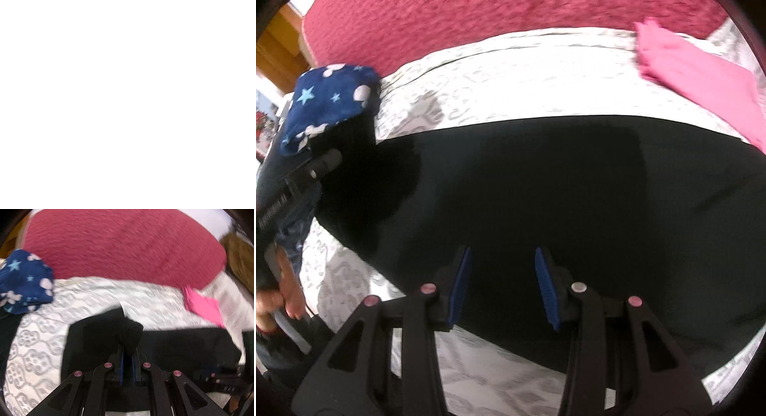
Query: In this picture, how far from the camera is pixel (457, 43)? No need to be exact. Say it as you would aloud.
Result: Twenty-nine centimetres
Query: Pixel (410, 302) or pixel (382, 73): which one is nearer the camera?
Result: Pixel (410, 302)
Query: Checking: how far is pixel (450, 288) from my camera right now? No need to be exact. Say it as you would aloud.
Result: Eight centimetres
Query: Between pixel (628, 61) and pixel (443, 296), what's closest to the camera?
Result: Pixel (443, 296)
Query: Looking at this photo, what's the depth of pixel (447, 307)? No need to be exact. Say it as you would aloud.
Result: Seven centimetres
